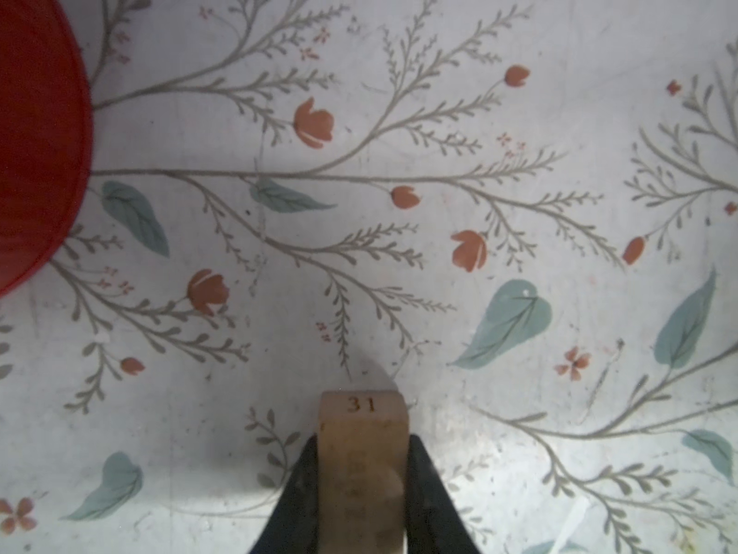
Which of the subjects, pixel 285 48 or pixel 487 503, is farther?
pixel 487 503

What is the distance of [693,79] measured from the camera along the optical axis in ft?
0.306

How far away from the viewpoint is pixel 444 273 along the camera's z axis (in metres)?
0.094

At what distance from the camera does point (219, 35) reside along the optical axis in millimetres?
81

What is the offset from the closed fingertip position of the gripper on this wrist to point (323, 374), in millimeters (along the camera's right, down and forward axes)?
(-11, -23, 1)

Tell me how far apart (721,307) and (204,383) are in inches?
6.54

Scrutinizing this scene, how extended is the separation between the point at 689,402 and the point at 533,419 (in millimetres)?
55

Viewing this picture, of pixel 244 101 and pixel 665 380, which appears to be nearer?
pixel 244 101

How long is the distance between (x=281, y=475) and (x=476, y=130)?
0.114 m

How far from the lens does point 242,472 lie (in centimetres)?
9.7

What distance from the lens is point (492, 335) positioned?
98mm

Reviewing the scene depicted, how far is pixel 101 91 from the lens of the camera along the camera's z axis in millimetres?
80

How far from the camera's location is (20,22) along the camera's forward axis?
0.218ft

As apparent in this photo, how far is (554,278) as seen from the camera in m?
0.097

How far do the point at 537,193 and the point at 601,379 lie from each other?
0.201 feet

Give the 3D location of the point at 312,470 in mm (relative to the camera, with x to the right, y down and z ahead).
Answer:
(-14, 46, 79)

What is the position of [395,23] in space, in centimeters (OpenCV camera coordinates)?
(0.7, -6.4, 8.4)

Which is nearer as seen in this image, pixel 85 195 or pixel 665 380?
pixel 85 195

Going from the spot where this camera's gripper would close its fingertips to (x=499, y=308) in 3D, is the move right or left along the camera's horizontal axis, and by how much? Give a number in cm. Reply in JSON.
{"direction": "right", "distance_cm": 4.3}

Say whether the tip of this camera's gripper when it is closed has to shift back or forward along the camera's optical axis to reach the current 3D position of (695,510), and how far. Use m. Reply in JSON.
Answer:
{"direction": "forward", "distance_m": 0.019}

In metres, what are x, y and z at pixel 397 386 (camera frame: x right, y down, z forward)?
(0.009, 0.032, 0.098)

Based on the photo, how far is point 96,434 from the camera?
0.092 meters

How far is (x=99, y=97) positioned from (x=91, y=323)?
2.27 inches

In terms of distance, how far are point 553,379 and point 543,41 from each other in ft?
0.309

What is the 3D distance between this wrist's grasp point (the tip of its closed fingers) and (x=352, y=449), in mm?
15
